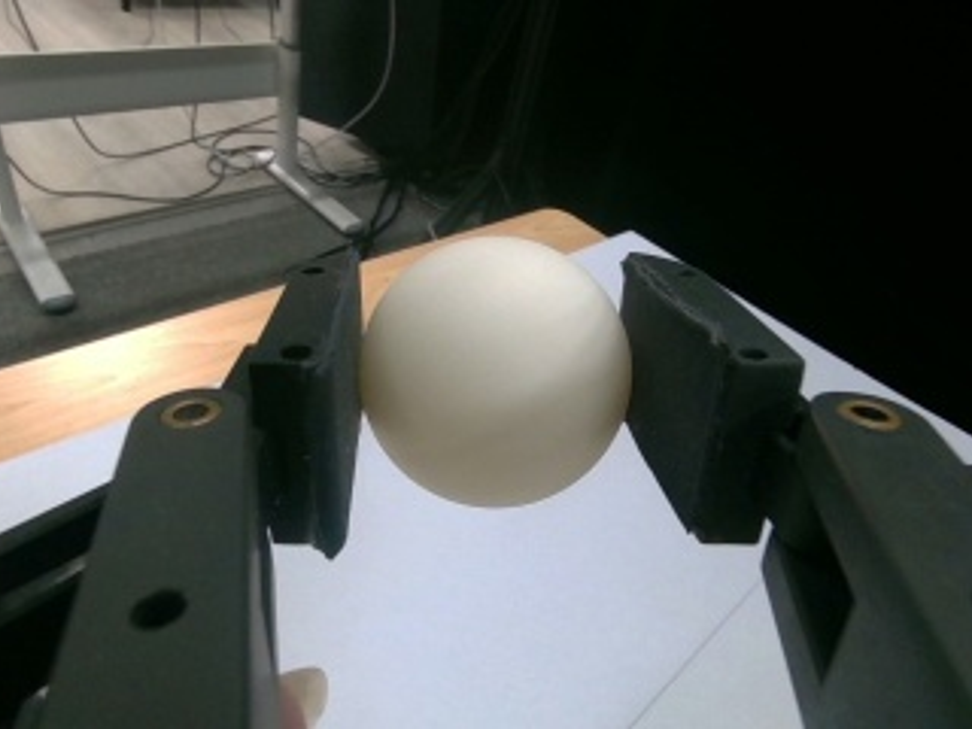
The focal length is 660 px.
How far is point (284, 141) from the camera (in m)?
2.007
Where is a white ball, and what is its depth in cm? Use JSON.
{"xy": [496, 366], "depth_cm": 9.8}
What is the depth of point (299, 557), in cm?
34.1
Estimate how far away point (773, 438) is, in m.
0.083
